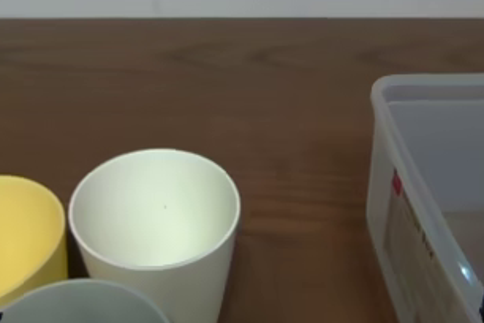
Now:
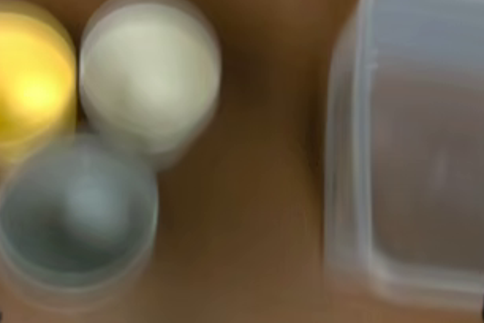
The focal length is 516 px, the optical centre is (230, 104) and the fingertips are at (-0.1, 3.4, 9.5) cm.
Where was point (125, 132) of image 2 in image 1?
[131, 270]
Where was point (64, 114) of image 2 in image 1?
[53, 261]
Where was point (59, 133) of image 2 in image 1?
[43, 282]
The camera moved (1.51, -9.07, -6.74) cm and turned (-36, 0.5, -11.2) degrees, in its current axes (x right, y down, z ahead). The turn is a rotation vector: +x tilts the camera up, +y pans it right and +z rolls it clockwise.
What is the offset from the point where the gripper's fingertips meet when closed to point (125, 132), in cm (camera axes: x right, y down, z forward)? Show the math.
Same point in image 1: (131, 270)
Lens distortion: small
Corrected for the turn = (131, 270) rotated by (36, -0.5, 11.2) degrees = (127, -87)
Parallax in y = -87 - 132 = -219 px
Pixels from centre = -87 - 104 = -191 px
Depth = (focal length * move down - pixels from centre * move ahead) / parallax = (516 * (-9.07) - (-191) * (-6.74)) / (-219) = (-4680.12 - 1287.34) / (-219) = -5967.46 / (-219) = 27.2 cm
Right of the camera = (x - centre x) * depth / focal length = (125 - 230) * 27.2 / 516 = -5.5 cm
Down from the camera = (y - centre y) * depth / focal length = (132 - 104) * 27.2 / 516 = 1.5 cm
Offset = (right, down, depth) - fingertips = (-5.5, 1.5, 27.2) - (-0.1, 3.4, 9.5) = (-5.4, -1.9, 17.7) cm
If I closed now, would that point be between the fingertips? no
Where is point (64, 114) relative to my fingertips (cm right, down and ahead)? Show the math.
Same point in image 1: (53, 261)
Lens distortion: small
Corrected for the turn = (53, 261) rotated by (36, -0.5, 11.2) degrees = (47, -113)
Parallax in y = -113 - 114 = -227 px
Pixels from centre = -113 - 104 = -217 px
Depth = (focal length * move down - pixels from centre * move ahead) / parallax = (516 * (-9.07) - (-217) * (-6.74)) / (-227) = (-4680.12 - 1462.58) / (-227) = -6142.7 / (-227) = 27.1 cm
Right of the camera = (x - centre x) * depth / focal length = (64 - 230) * 27.1 / 516 = -8.7 cm
Down from the camera = (y - centre y) * depth / focal length = (114 - 104) * 27.1 / 516 = 0.5 cm
Offset = (right, down, depth) - fingertips = (-8.7, 0.5, 27.1) - (-0.1, 3.4, 9.5) = (-8.6, -2.9, 17.6) cm
If I closed now, would that point be between the fingertips? no
